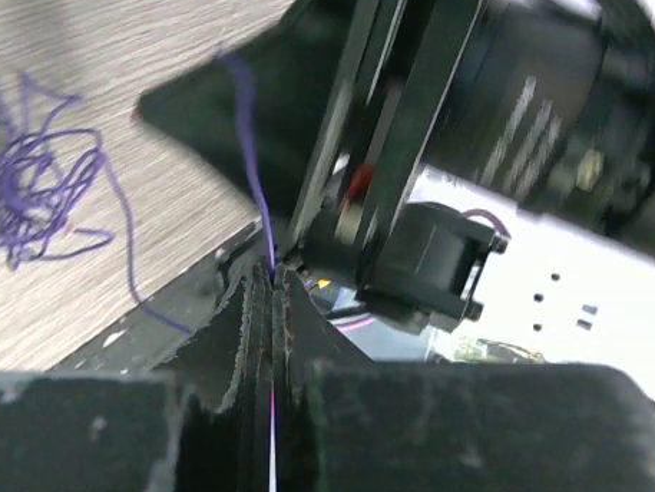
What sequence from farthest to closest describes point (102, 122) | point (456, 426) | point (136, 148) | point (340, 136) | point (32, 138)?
point (136, 148) → point (102, 122) → point (32, 138) → point (340, 136) → point (456, 426)

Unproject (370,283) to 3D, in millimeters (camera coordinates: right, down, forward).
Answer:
(29, 25, 391)

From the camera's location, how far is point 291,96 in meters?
0.164

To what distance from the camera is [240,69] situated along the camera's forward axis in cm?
16.8

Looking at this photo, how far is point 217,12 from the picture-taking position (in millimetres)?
327

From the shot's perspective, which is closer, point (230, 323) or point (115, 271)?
point (230, 323)

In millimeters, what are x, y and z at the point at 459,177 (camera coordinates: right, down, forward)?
(37, -20, 164)

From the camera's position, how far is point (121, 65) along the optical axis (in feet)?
0.928

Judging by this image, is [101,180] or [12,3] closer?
[12,3]

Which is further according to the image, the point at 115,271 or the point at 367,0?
the point at 115,271

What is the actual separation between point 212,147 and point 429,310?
226 millimetres

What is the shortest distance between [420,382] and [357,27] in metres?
0.115

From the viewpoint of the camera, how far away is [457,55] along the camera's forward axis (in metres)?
0.132

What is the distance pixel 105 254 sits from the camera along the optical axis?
1.014 ft

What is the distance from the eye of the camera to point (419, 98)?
0.141 m

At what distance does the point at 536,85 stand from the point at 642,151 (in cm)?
3.0

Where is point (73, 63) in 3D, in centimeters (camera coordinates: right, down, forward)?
(-12.4, -8.9, 26.1)

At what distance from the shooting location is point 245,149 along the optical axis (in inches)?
7.13

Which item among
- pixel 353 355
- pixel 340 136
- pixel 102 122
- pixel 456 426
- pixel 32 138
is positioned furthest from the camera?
pixel 102 122

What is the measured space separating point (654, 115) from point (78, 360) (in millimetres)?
298

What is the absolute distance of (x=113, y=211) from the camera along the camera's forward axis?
1.002ft

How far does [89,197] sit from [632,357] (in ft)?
1.091

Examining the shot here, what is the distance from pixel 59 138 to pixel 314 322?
219 mm
